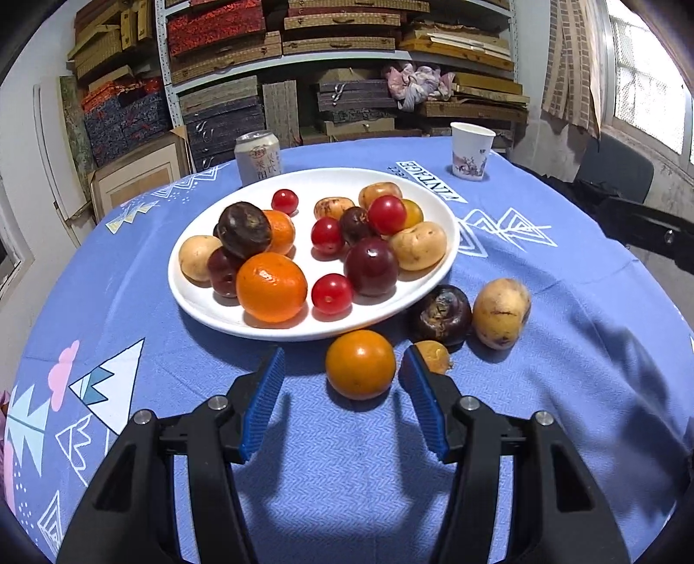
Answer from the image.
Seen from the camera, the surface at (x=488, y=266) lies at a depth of two hundred sixteen millimetres.
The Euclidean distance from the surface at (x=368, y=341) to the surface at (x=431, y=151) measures four hundred ninety millimetres.
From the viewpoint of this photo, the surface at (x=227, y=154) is one thousand one hundred twenty-seven millimetres away.
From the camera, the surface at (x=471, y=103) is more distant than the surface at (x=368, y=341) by eight hundred ninety-eight millimetres.
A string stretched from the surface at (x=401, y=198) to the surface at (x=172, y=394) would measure two hundred fifty-eight millimetres.
